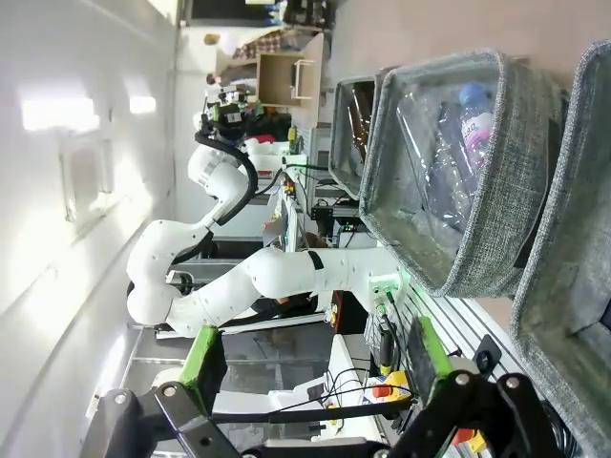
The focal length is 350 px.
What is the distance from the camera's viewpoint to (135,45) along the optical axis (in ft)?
10.151

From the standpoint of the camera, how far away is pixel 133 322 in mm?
3298

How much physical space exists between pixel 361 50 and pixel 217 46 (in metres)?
3.845

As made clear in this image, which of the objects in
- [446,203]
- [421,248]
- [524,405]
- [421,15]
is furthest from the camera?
[421,15]

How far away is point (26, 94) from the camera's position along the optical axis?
60.33 inches

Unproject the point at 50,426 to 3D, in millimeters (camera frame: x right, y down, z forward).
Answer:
(-1758, 1309, 1643)

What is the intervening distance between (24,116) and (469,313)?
245.1cm

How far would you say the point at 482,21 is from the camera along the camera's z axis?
337 mm

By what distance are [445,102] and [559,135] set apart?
0.774 ft

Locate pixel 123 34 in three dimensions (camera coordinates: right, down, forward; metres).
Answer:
(-1.854, -2.049, 2.763)

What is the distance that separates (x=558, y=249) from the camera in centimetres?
20.4

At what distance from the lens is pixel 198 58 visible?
4.299 meters

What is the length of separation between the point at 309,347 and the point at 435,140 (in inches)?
133.02

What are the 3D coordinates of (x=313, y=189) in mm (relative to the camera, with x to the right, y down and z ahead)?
(48, -280, 2079)

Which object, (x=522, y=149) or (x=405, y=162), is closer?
(x=522, y=149)

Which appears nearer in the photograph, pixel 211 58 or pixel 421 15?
pixel 421 15

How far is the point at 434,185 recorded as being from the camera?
0.469 meters

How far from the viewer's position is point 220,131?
0.761 metres

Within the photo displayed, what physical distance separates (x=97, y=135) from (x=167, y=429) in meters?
3.224

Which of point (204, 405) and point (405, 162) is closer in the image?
point (204, 405)

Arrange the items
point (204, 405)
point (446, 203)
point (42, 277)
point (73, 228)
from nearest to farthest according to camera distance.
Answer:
point (204, 405), point (446, 203), point (42, 277), point (73, 228)

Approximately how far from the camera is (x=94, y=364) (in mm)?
2465

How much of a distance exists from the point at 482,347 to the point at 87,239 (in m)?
2.884
